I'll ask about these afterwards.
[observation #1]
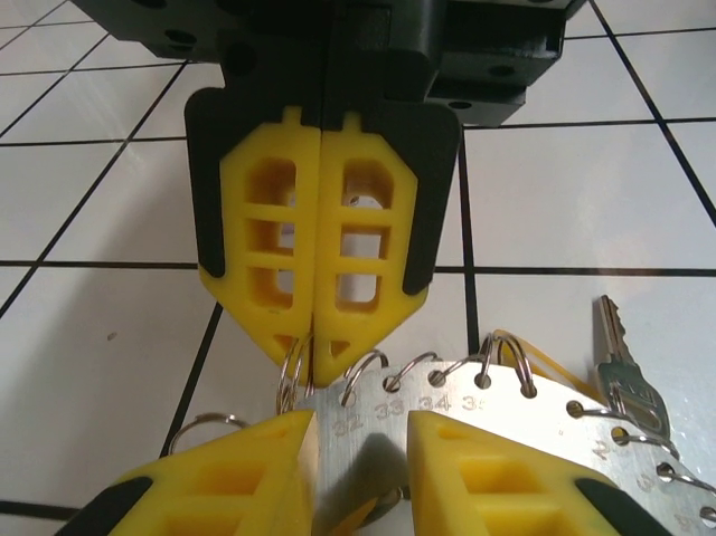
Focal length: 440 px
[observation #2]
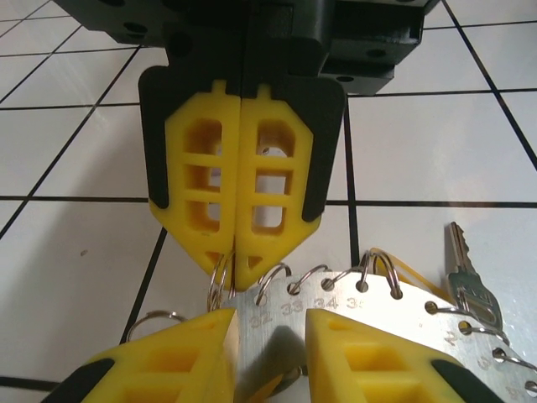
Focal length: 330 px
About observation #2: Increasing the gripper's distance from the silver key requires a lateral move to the left.
